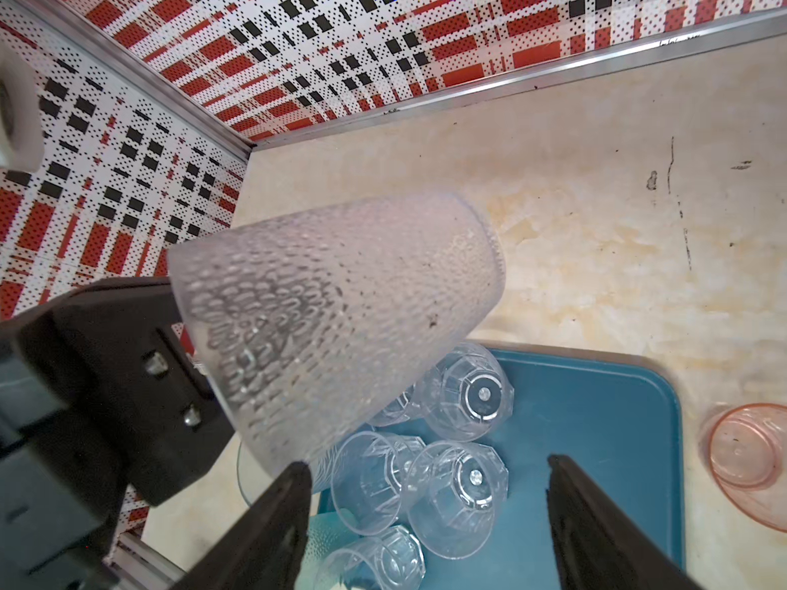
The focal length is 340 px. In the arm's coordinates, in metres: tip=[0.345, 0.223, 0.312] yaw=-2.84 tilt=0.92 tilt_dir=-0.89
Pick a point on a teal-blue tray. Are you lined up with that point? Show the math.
Teal-blue tray: at (598, 412)
Where the gripper would land if lowered straight down: (553, 452)
Error right in the picture ≈ 0.047 m
Error up in the picture ≈ 0.036 m
Picture right, in the arm's axes = (cos(yaw), sin(yaw)) = (cos(-2.84), sin(-2.84)) = (-0.955, -0.297)
Picture up, in the arm's axes = (-sin(yaw), cos(yaw)) = (0.297, -0.955)
Move = error right × picture right + error up × picture up = 0.047 × (-0.955, -0.297) + 0.036 × (0.297, -0.955) = (-0.034, -0.048) m
Goal = tip + move = (0.345, 0.223) + (-0.034, -0.048) = (0.311, 0.175) m
Length of the move = √((-0.034)² + (-0.048)²) = 0.059 m
Lined up (within 0.02 m)? 0.059 ≥ 0.02, so no
